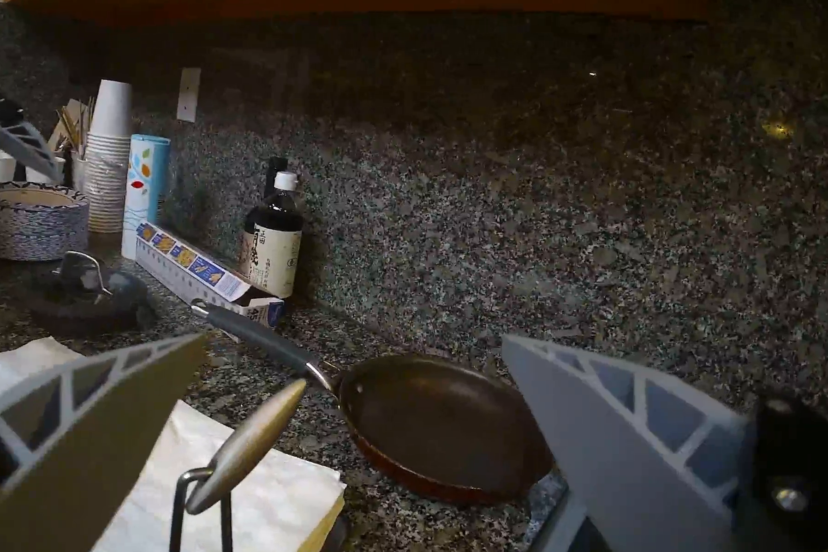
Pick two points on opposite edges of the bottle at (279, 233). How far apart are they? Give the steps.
True size: about 6.5 cm
Endpoints: (254, 231), (301, 236)
Size in the image = sqrt((301 - 254)^2 + (236 - 231)^2) = 47 px
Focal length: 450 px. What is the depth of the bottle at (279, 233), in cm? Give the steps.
Distance from the camera = focal length * true size / size in the image = 450 * 6.5 / 47 = 62.2 cm
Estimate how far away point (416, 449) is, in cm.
39.8
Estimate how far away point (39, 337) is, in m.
0.466
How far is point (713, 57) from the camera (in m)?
0.386
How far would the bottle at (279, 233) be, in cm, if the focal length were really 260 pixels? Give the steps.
Distance from the camera = focal length * true size / size in the image = 260 * 6.5 / 47 = 36.0 cm
